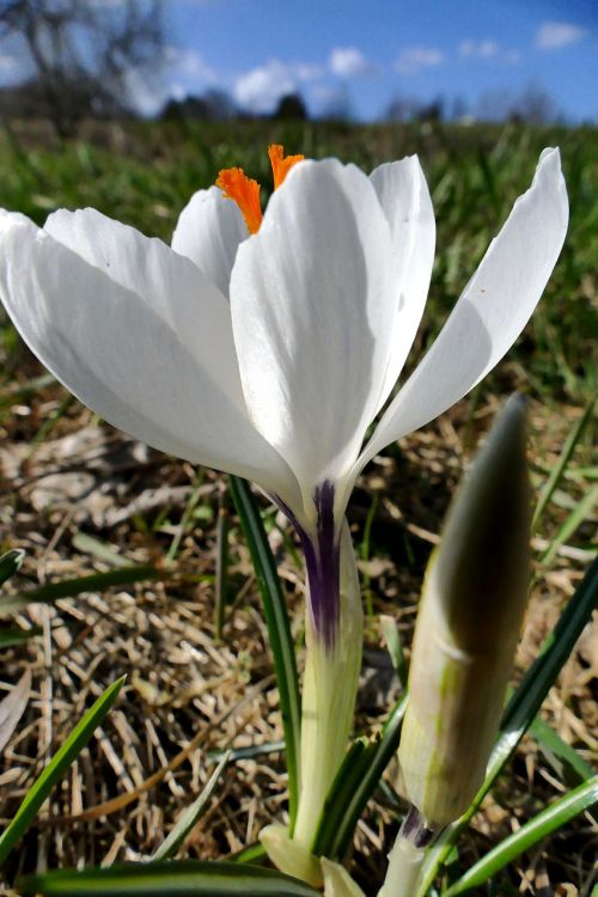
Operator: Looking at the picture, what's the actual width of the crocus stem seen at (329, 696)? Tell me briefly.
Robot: Probably around 0.6 centimetres.
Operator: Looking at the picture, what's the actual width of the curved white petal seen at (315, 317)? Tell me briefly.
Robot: Probably around 1.7 centimetres.
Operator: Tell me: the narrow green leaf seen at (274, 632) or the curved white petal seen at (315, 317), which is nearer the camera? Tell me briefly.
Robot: The curved white petal, by the look of it.
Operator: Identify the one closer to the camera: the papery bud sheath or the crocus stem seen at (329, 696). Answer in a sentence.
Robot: The nearer one is the papery bud sheath.
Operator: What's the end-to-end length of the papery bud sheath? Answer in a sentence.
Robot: I'd guess 3.8 centimetres.
